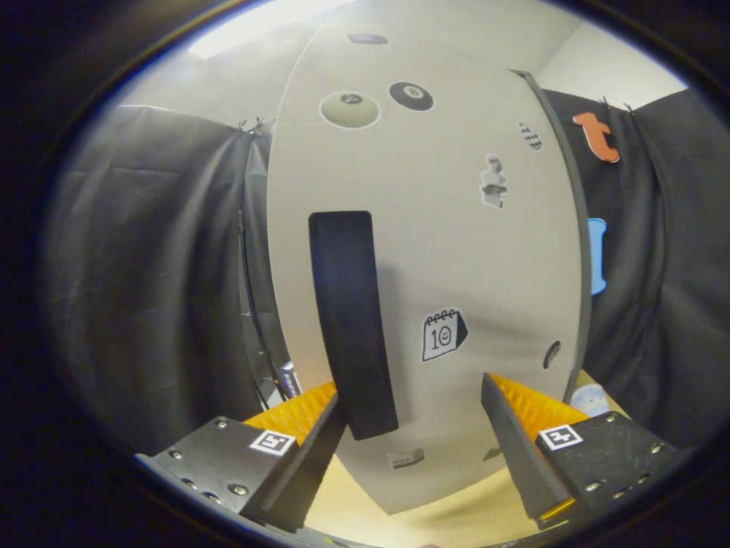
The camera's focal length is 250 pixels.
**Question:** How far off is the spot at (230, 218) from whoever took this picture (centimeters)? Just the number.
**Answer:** 88.6

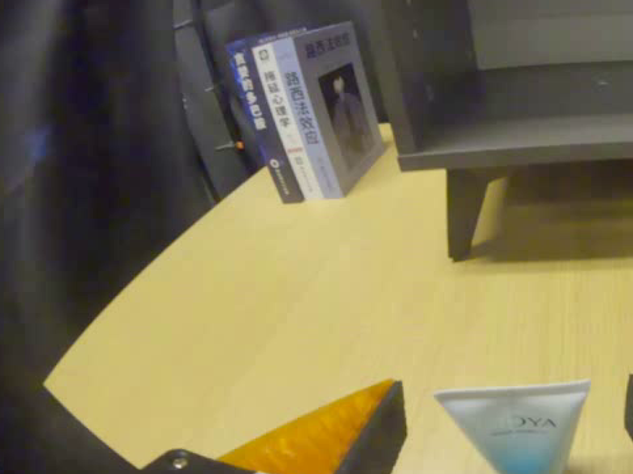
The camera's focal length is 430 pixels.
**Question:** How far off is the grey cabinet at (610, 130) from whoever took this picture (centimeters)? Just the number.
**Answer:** 23.4

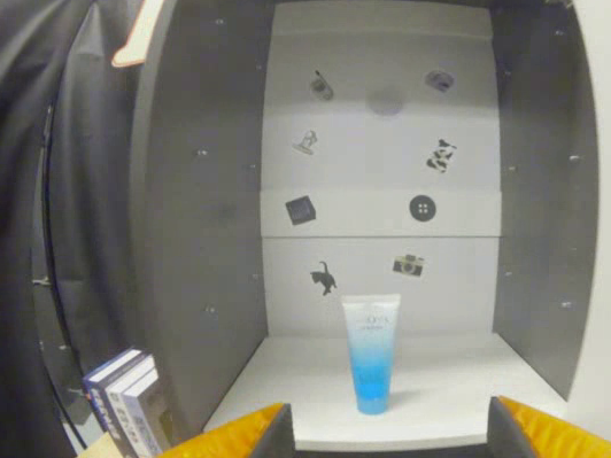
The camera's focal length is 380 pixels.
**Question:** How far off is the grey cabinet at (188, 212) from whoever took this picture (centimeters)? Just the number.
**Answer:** 31.7

